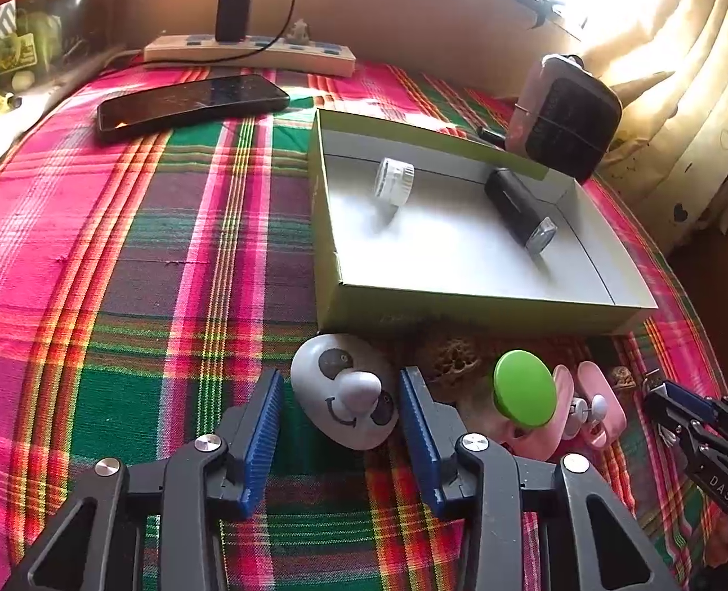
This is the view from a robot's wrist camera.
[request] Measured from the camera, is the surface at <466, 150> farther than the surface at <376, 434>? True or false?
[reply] True.
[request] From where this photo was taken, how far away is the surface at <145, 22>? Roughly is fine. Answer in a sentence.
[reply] The surface at <145, 22> has a depth from the camera of 33cm.
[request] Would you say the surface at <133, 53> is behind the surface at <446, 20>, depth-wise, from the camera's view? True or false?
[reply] False.
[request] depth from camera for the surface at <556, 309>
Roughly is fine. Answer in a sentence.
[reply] From where the picture was taken, the surface at <556, 309> is about 15cm away.
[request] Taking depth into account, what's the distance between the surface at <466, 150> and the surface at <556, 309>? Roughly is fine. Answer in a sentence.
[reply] From the surface at <466, 150> to the surface at <556, 309> it is 14cm.
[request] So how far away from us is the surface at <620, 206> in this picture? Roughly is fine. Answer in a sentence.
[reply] The distance between the camera and the surface at <620, 206> comes out to 40cm.
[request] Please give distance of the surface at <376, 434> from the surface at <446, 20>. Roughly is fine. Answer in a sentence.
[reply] Going straight from the surface at <376, 434> to the surface at <446, 20> covers 59cm.
